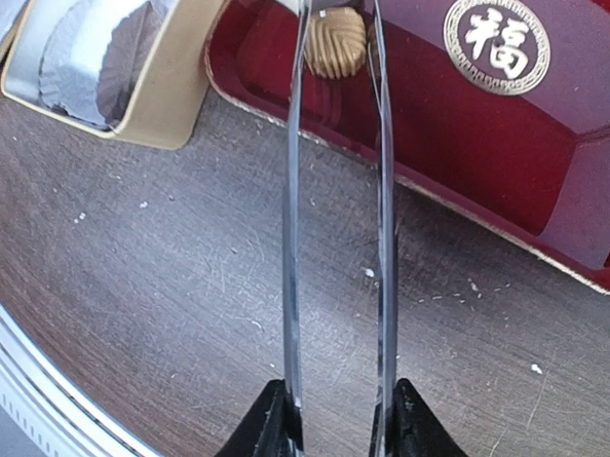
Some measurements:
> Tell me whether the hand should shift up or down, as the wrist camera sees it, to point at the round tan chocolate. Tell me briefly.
Go up to aim at the round tan chocolate.
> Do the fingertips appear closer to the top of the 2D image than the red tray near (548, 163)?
No.
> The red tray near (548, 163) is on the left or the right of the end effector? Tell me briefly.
The red tray? right.
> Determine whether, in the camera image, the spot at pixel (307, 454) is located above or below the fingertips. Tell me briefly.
The spot at pixel (307, 454) appears below the fingertips in the camera image.
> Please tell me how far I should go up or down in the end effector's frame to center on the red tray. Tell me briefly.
Offset is 4.9 cm up.
